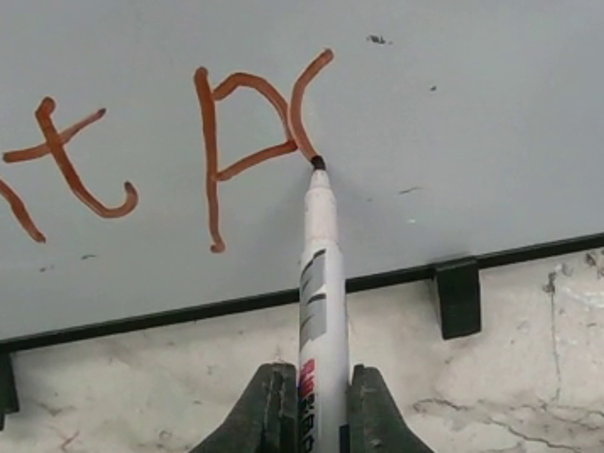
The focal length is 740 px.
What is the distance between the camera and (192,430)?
0.245 meters

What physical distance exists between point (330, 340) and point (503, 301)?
0.397 ft

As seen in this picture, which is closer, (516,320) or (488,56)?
(488,56)

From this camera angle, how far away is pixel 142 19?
0.542 feet

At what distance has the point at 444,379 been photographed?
0.243 metres

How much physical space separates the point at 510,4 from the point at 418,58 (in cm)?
2.4

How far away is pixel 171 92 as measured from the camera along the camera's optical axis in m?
0.177

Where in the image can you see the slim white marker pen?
[318,267]

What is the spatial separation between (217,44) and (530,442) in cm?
16.2

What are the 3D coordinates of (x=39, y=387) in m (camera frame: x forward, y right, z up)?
(0.252, -0.089, -0.056)

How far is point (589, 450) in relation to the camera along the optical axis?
235mm

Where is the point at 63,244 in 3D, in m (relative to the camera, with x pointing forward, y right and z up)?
(0.206, -0.065, -0.005)

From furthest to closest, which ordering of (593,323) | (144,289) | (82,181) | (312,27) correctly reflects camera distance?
(593,323), (144,289), (82,181), (312,27)

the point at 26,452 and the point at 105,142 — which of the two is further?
the point at 26,452

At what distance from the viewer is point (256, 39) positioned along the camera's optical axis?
17.0 centimetres

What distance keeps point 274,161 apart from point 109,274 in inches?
2.42

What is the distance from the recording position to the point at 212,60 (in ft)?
0.567

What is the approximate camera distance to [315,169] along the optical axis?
0.194m
